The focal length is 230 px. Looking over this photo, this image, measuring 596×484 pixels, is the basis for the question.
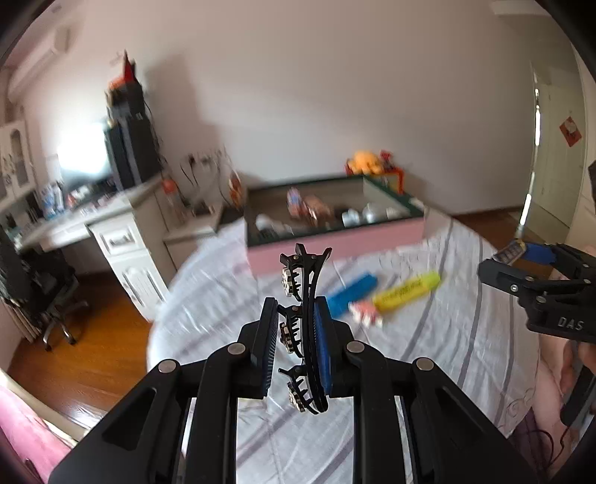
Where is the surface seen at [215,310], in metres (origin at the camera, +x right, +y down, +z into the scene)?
(-0.094, 0.081, 0.263)

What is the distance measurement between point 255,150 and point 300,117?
33.1 centimetres

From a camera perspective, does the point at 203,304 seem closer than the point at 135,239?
Yes

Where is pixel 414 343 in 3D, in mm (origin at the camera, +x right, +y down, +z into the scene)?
(125, 101, 194)

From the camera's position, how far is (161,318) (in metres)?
0.257

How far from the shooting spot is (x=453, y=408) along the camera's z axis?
0.141ft

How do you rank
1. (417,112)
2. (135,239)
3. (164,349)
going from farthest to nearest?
1. (417,112)
2. (135,239)
3. (164,349)

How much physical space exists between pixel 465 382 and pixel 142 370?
1.261 meters

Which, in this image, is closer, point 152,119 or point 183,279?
point 183,279

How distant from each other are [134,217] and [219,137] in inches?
26.75

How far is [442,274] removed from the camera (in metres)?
0.270

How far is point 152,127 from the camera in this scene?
106.0 centimetres

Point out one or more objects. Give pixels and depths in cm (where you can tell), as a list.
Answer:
- black toothed hair clip (309,283)
- small pink block toy (363,313): 22.5 cm
- white desk (123,238): 83.8 cm
- black office chair (45,290)

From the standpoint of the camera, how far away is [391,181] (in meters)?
1.253

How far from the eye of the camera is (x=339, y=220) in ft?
1.353

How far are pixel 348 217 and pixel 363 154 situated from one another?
3.429 ft

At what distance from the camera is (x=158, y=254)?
995 millimetres

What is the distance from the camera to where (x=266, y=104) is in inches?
44.38
